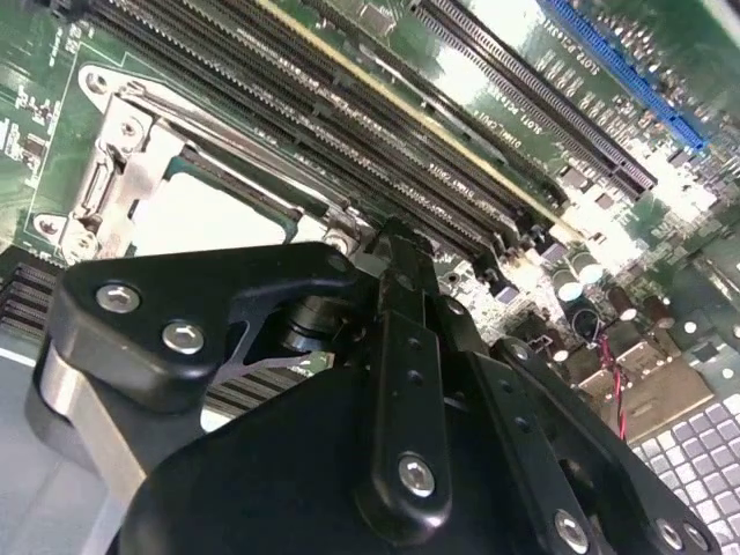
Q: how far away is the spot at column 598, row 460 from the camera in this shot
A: about 9.5 centimetres
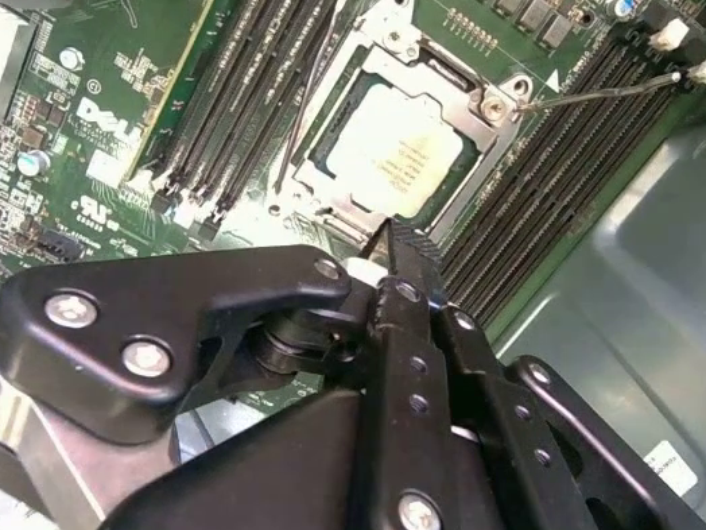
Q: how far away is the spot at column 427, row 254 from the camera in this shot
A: about 16.3 centimetres
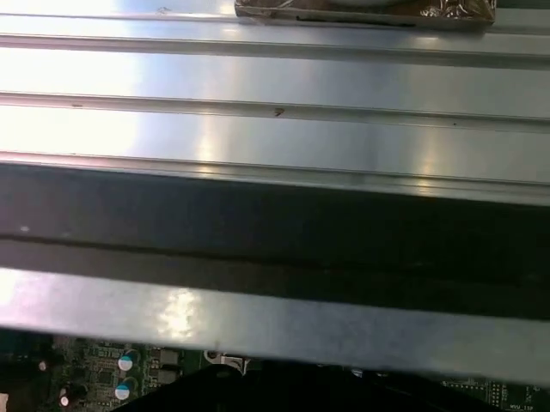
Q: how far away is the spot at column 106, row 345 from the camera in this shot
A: about 19.0 centimetres
